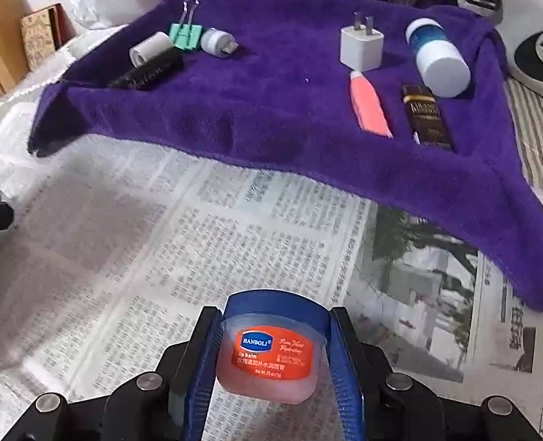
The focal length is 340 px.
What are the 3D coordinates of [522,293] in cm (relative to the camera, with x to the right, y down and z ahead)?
(11.8, 3.4, 12.7)

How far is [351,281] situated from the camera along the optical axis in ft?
0.485

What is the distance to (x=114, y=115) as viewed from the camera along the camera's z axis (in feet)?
0.684

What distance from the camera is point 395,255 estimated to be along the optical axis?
0.502 feet

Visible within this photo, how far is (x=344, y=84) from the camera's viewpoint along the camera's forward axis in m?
0.230

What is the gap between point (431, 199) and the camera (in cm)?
14.9

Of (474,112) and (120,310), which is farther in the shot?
(474,112)

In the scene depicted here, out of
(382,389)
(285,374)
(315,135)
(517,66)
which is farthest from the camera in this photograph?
(517,66)

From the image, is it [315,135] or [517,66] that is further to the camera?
[517,66]

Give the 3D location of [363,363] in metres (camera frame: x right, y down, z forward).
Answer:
(0.024, 0.037, 0.081)

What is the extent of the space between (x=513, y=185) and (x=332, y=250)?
90 mm

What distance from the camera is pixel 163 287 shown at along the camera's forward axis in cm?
15.4

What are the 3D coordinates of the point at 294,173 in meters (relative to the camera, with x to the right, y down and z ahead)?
(0.013, -0.025, 0.186)

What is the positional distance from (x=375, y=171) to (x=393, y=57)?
0.157 m

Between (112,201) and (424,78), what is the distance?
220 mm

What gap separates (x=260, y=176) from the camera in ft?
0.624

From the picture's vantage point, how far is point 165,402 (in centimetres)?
7.0

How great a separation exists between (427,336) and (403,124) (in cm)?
13.2

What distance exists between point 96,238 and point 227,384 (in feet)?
0.397

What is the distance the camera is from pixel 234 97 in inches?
9.05

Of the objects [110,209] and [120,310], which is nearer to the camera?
[120,310]

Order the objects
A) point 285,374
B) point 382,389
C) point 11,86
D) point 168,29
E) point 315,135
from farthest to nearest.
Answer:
point 11,86 → point 168,29 → point 315,135 → point 285,374 → point 382,389

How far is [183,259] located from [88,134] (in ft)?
0.499
